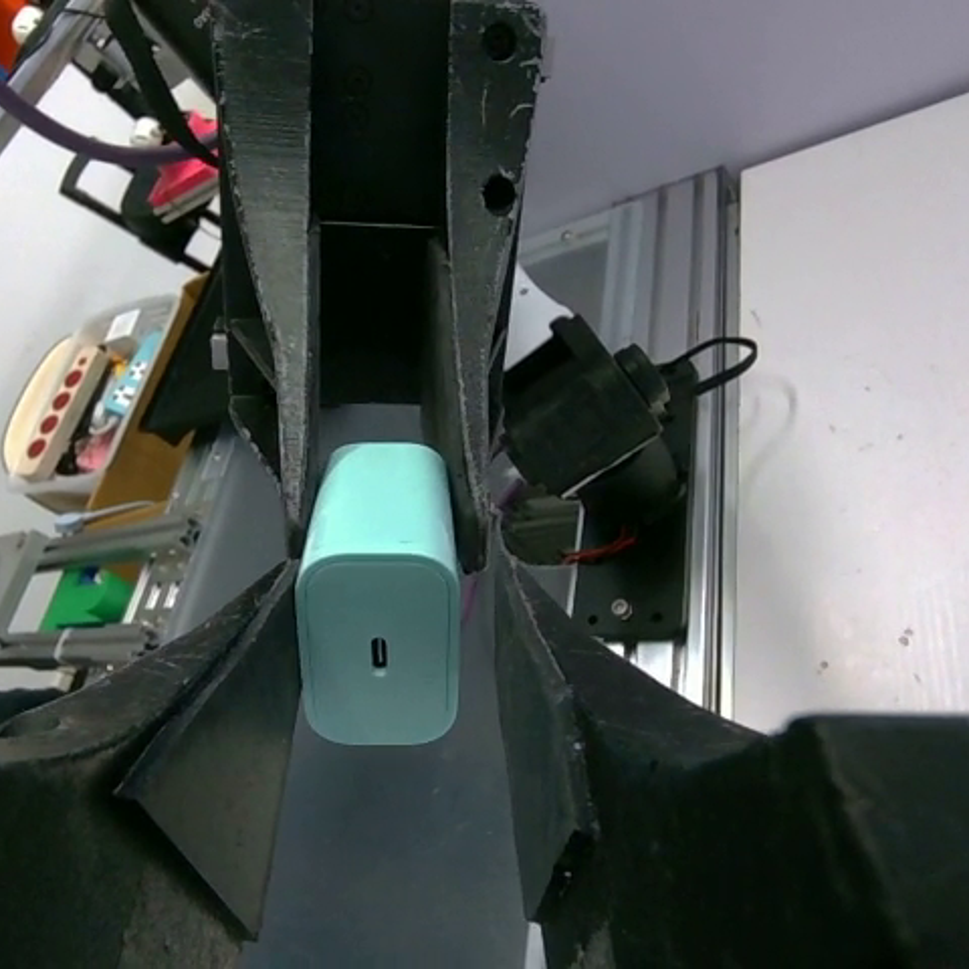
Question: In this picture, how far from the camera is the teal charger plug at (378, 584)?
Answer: It's about 0.128 m away.

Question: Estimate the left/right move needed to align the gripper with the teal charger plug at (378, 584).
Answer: From here, 0.003 m to the left.

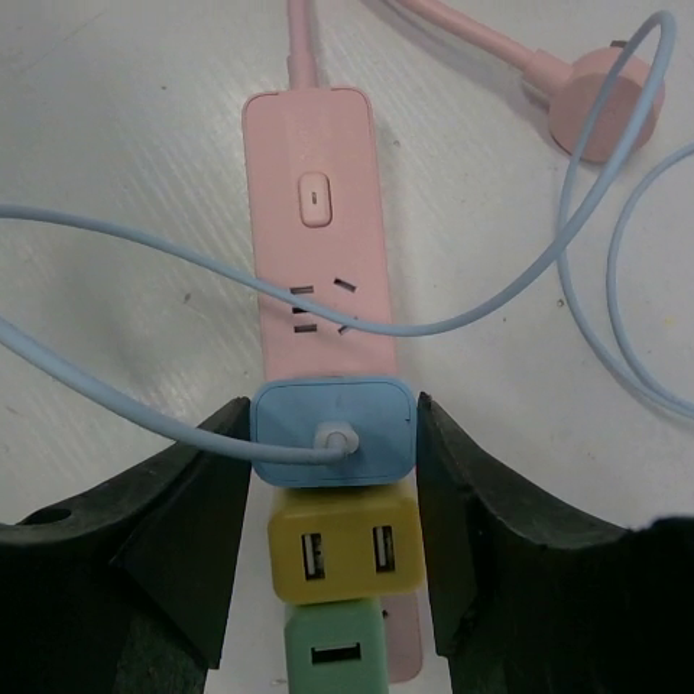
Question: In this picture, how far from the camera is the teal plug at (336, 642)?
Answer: It's about 0.142 m away.

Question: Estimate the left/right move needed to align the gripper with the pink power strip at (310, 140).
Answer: From here, 0.010 m to the left.

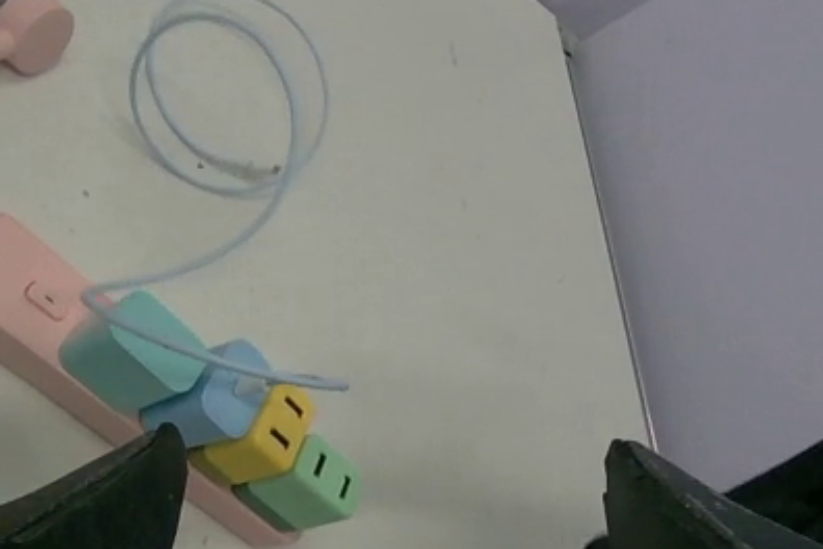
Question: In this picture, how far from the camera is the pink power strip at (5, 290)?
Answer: It's about 0.324 m away.

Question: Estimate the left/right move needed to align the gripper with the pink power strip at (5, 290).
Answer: From here, 0.164 m to the left.

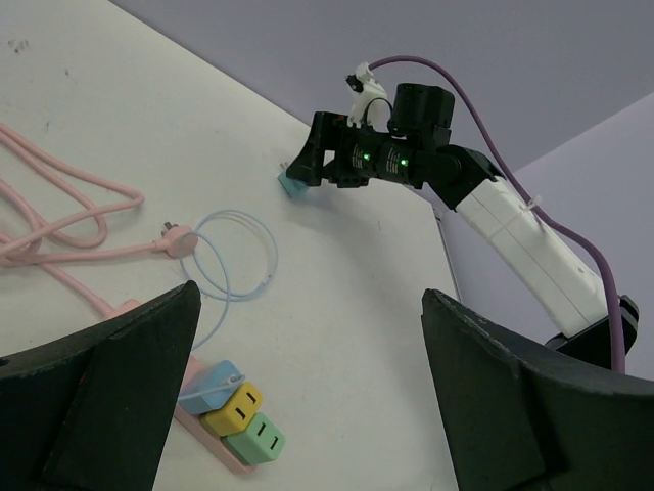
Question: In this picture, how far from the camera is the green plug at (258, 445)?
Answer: It's about 0.348 m away.

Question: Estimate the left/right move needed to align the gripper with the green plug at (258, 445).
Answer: From here, 0.053 m to the left.

